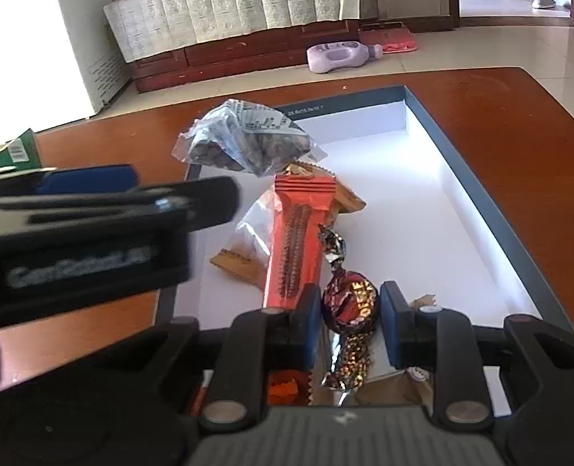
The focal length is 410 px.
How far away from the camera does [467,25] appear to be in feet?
6.284

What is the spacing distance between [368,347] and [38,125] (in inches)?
88.94

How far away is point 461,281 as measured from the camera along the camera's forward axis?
20.8 cm

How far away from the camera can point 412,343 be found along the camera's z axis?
0.288 feet

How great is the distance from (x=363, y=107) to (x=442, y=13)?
1.994 metres

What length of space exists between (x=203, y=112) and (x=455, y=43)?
5.709ft

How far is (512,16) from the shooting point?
1976 millimetres

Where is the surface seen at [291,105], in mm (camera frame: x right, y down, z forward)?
(2, -102, 322)

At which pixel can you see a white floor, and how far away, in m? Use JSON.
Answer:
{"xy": [430, 205], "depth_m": 0.257}

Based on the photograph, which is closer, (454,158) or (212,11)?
(454,158)

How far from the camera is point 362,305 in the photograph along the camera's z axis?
0.401 ft

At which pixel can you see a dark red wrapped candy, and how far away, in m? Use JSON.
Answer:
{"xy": [349, 295], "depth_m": 0.126}

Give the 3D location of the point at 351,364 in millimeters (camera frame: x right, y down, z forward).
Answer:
(18, 39, 117)

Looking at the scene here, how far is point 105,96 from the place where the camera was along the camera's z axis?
1.851 metres

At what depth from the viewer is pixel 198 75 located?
6.108 ft

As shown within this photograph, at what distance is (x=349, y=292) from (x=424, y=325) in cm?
3.8

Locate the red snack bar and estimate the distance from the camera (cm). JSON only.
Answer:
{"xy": [295, 240], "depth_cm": 20.1}

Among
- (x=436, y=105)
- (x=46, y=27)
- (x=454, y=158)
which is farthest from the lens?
(x=46, y=27)

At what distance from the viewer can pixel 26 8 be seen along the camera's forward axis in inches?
55.06

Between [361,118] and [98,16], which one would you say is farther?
[98,16]
